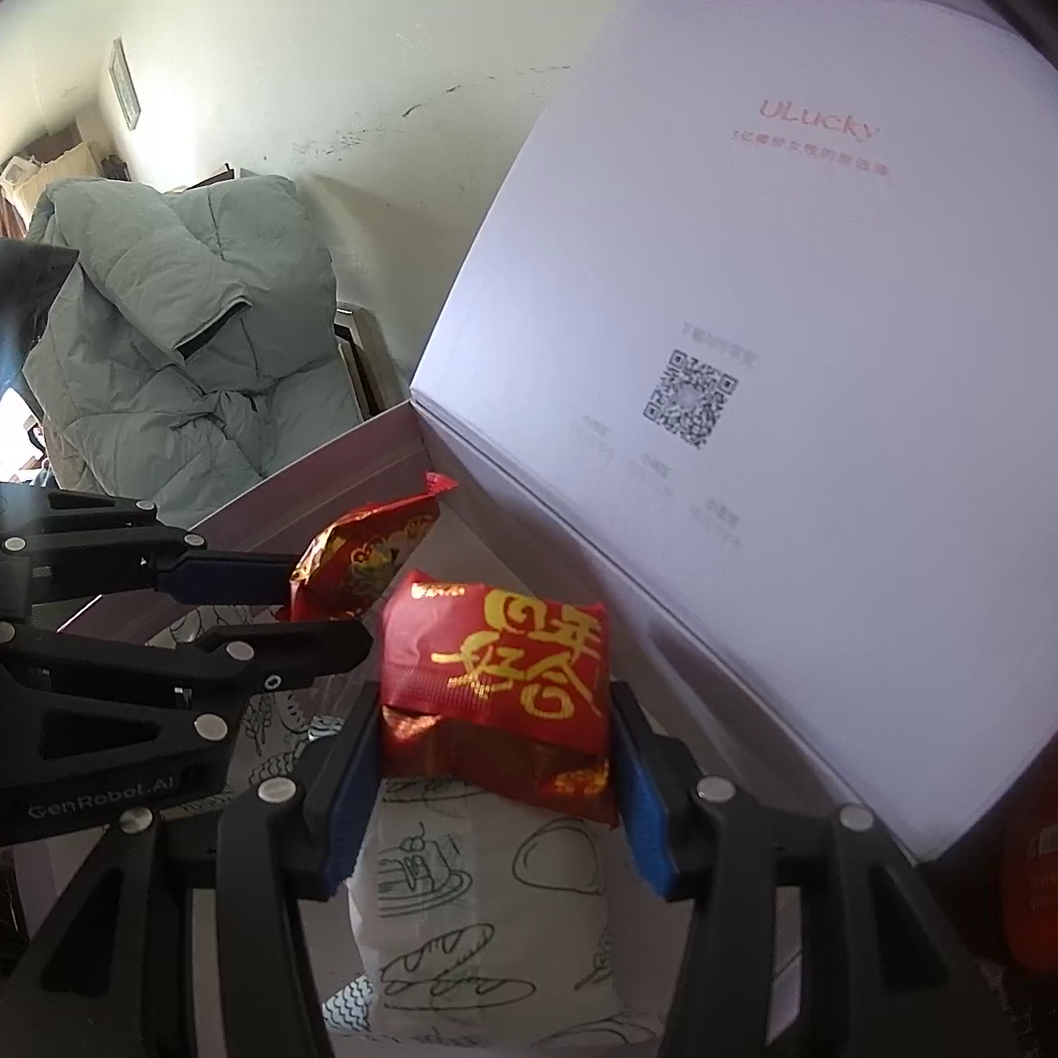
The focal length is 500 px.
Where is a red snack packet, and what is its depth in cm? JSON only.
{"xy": [491, 677], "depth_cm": 9.5}
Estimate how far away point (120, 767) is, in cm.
6.5
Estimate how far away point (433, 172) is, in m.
0.38
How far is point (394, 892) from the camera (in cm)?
8.5
